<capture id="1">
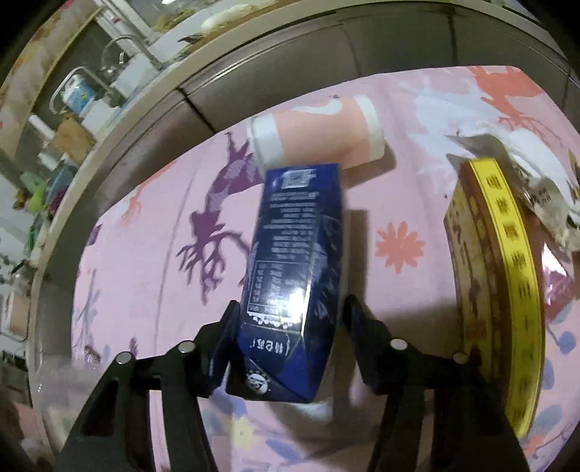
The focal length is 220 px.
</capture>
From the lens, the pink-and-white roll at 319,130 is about 11.4 cm away.
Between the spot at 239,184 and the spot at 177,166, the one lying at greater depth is the spot at 177,166.
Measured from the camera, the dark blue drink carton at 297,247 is 9.7 cm away.
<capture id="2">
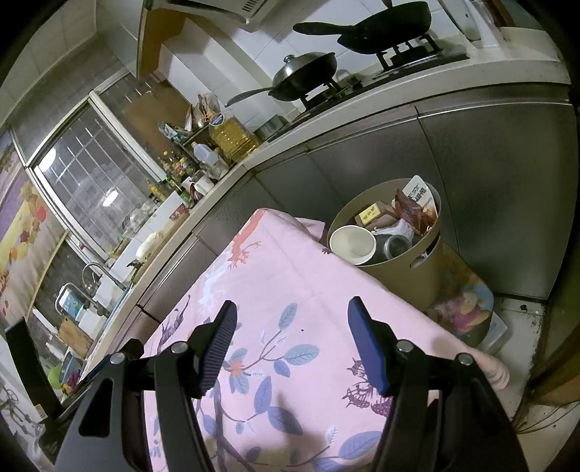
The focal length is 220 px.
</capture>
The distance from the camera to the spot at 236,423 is 21.4 cm.
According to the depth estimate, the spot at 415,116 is 34.2 cm from the camera.
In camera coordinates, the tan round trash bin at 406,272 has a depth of 29.0 cm.
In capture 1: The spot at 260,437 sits 10.8 cm from the camera.
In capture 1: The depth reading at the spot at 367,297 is 12.0 cm.
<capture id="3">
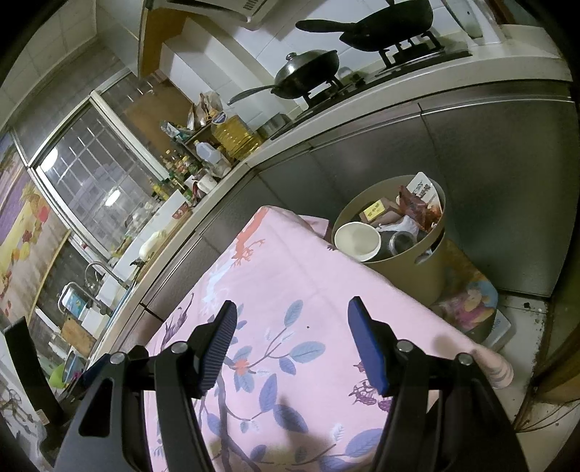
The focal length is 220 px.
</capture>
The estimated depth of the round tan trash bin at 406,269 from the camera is 28.6 cm.
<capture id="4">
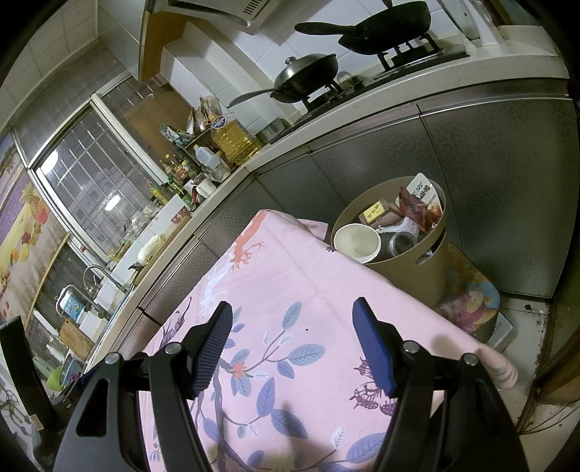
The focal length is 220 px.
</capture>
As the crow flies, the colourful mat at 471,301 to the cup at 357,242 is 27.0 cm.
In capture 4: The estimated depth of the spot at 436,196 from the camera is 29.1 cm.
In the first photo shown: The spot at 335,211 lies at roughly 10.0 cm from the camera.
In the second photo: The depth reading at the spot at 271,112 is 113.3 cm.
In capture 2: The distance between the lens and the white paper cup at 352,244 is 36.3 cm.
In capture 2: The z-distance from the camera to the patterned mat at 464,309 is 32.3 cm.
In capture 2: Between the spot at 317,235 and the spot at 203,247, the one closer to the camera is the spot at 317,235.
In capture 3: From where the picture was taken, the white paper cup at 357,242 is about 36.0 cm away.
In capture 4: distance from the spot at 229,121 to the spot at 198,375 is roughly 119.4 cm
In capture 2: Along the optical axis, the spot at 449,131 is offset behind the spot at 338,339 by 8.6 cm.
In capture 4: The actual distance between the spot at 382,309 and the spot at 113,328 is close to 94.9 cm.
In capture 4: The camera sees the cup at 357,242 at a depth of 35.4 cm.
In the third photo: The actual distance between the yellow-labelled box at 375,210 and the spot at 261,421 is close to 35.5 cm.
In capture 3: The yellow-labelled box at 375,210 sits 35.2 cm from the camera.
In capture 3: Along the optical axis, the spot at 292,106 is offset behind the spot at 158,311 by 33.9 cm.
